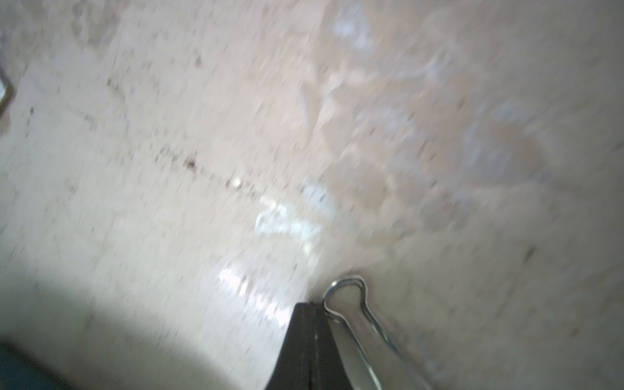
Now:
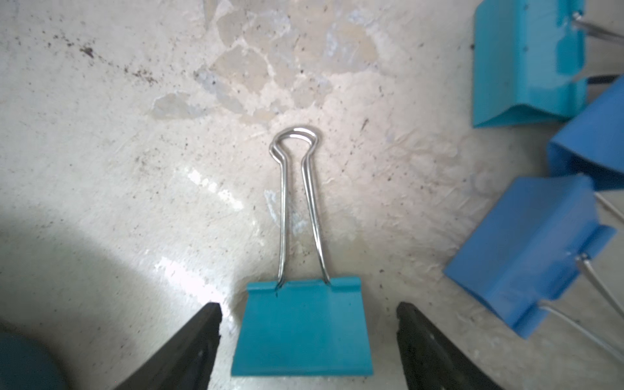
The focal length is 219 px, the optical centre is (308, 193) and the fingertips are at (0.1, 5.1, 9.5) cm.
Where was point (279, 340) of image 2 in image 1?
out of view
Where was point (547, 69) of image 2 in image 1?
out of view
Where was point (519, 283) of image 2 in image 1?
out of view
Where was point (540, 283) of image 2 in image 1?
out of view
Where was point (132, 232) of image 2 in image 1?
[243, 356]
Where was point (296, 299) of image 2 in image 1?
out of view
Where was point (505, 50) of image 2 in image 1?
out of view
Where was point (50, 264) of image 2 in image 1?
[169, 375]
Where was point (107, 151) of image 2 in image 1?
[214, 267]
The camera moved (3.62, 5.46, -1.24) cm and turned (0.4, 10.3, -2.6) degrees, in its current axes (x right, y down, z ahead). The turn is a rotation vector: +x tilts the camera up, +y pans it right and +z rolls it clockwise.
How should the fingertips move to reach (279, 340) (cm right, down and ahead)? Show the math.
Same point in image 1: out of view, so can't triangulate
Depth by eye ≈ 8.3 cm
Right of the camera ≈ -1.1 cm
Down from the camera ≈ 5.2 cm
From the fingertips = (right, down, depth) − fingertips = (-1.1, 5.2, 8.3) − (0.1, 5.1, 9.5) = (-1.2, 0.1, -1.2) cm
If I closed now, would that point be between the fingertips? yes
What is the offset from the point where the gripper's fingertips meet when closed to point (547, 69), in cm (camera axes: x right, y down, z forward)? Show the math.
Same point in image 1: out of view, so can't triangulate
Depth by eye ≈ 7.6 cm
Right of the camera ≈ 8.3 cm
Down from the camera ≈ -4.0 cm
From the fingertips = (right, down, depth) − fingertips = (8.3, -4.0, 7.6) − (0.1, 5.1, 9.5) = (8.2, -9.1, -1.9) cm
If I closed now, would that point be between the fingertips? no
